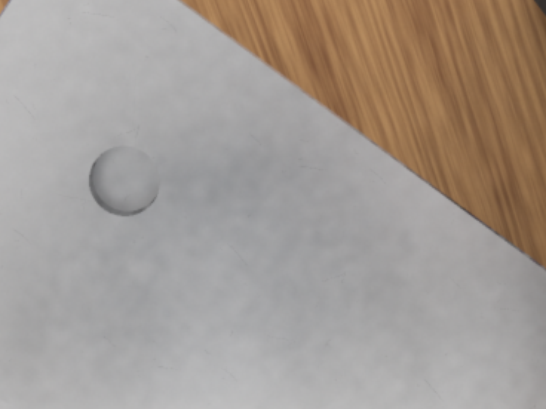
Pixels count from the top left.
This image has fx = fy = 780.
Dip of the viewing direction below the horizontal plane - 79°
